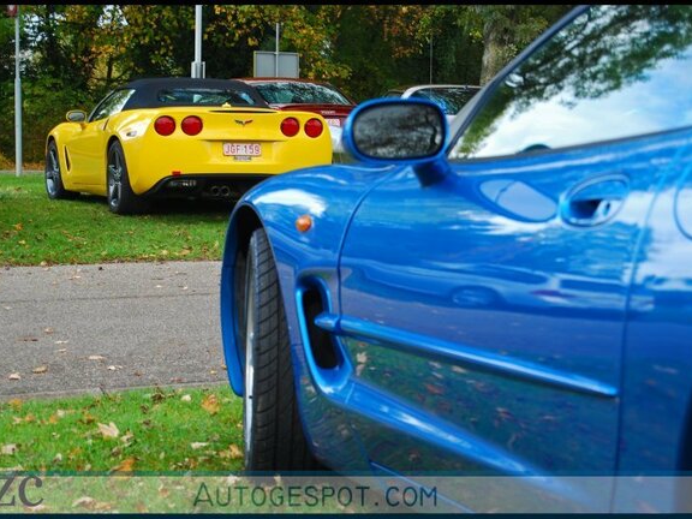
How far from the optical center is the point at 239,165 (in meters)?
11.9

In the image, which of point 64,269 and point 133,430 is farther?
point 64,269

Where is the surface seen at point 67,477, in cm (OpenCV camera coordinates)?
(-93, 73, 410)

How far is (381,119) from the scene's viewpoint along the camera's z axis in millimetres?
3010

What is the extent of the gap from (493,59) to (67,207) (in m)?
9.90

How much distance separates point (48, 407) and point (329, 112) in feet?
37.6

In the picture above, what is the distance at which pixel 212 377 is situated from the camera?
588cm

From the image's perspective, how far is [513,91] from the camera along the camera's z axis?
3.01 meters

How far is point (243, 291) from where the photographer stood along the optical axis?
440cm

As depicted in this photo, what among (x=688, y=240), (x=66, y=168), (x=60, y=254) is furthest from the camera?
(x=66, y=168)

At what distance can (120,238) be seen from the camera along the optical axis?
11.0 metres

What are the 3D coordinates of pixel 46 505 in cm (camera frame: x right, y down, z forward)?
(-92, 76, 377)

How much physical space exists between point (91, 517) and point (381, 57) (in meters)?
38.5

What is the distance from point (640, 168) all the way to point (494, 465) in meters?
0.70

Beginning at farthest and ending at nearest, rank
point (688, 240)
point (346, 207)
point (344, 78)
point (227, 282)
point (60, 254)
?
point (344, 78) > point (60, 254) > point (227, 282) > point (346, 207) > point (688, 240)

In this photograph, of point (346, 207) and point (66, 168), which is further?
point (66, 168)

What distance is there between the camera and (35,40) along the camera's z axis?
128ft

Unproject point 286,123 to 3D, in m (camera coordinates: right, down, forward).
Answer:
(-0.59, -1.34, 12.06)

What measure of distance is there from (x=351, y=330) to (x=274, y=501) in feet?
2.69

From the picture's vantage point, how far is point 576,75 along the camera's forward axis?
2796 millimetres

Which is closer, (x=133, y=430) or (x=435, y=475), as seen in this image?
(x=435, y=475)

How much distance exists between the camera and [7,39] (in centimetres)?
3600

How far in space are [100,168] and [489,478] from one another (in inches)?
436
